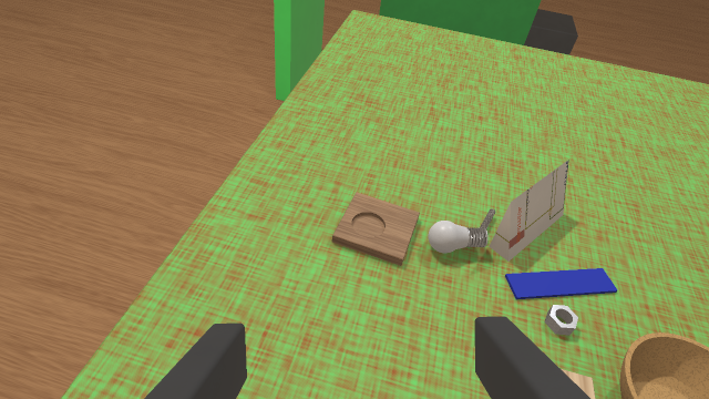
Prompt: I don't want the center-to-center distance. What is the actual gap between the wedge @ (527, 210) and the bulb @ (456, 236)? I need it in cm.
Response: 0.9

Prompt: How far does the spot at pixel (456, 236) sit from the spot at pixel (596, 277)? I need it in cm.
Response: 12.5

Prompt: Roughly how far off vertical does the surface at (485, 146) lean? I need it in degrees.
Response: 90

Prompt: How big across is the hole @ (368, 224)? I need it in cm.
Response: 2.9

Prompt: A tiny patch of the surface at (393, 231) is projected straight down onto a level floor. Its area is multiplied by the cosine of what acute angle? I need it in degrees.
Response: 0

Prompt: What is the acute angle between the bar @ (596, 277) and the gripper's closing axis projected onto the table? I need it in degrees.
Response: 7

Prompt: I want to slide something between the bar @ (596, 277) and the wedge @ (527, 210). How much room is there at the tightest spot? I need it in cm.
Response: 1.4

